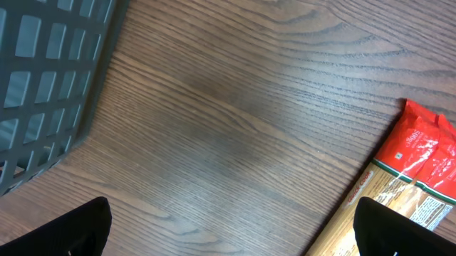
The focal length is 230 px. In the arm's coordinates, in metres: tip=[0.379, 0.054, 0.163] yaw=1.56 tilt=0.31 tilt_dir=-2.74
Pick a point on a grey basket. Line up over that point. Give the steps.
Grey basket: at (59, 33)
Going straight down, the gripper lands at: (247, 132)
Offset right in the image: about -0.131 m
Offset up in the image: about 0.088 m
Image right, in the arm's axes = (cos(yaw), sin(yaw)) = (cos(1.56), sin(1.56)) = (0.011, 1.000)
Image up, in the arm's axes = (-sin(yaw), cos(yaw)) = (-1.000, 0.011)
Move = offset right * image right + offset up * image up = -0.131 * (0.011, 1.000) + 0.088 * (-1.000, 0.011) = (-0.089, -0.130) m
Goal = tip + move = (0.379, 0.054) + (-0.089, -0.130) = (0.290, -0.076) m
Distance to move = sqrt((-0.089)^2 + (-0.130)^2) = 0.158 m
Lined up already (within 0.02 m)? 0.158 >= 0.02, so no
